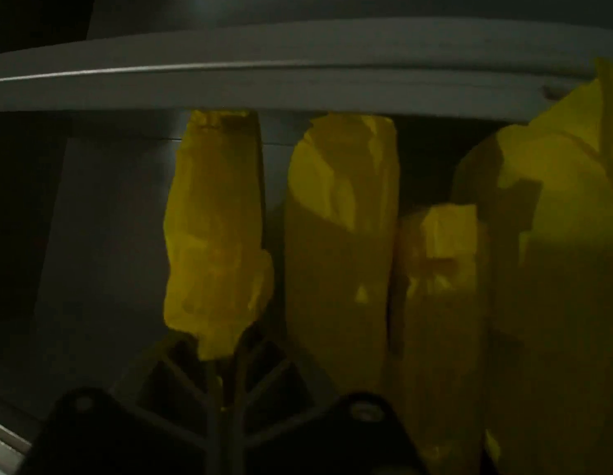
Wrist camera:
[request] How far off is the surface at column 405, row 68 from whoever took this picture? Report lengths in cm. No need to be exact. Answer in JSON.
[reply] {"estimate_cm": 10}
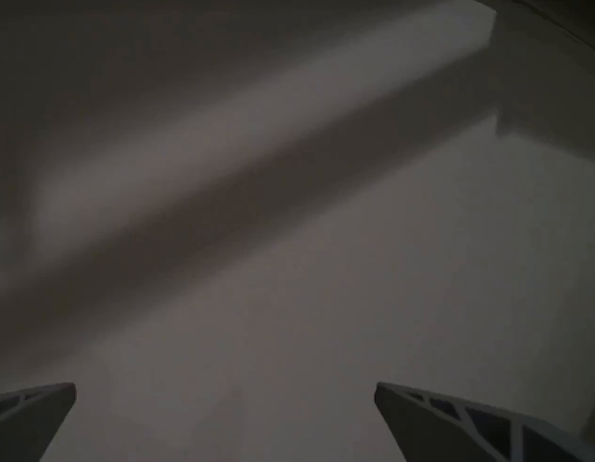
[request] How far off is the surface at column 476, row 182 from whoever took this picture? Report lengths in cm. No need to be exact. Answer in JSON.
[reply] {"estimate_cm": 28}
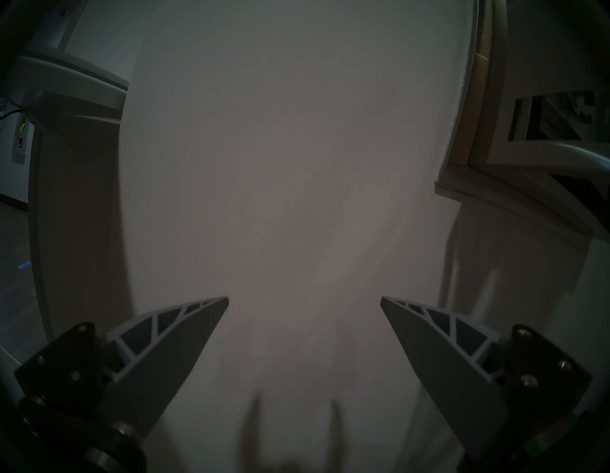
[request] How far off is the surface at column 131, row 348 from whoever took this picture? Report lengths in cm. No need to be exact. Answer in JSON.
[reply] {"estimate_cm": 7}
